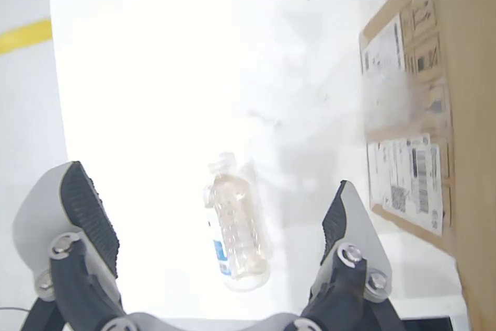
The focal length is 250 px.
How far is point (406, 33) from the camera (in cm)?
19.8
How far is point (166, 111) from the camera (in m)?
0.370
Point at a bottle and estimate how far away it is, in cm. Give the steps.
Pixel: (229, 202)
Opposite edges: (218, 159), (249, 290)
Size in pixels = √((249 - 218)² + (290 - 159)²) = 135 px
Physical size ≈ 20.4 cm
Distance from the camera = focal length × physical size / size in pixels = 250 × 20.4 / 135 = 37.8 cm
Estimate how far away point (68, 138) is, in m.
0.404
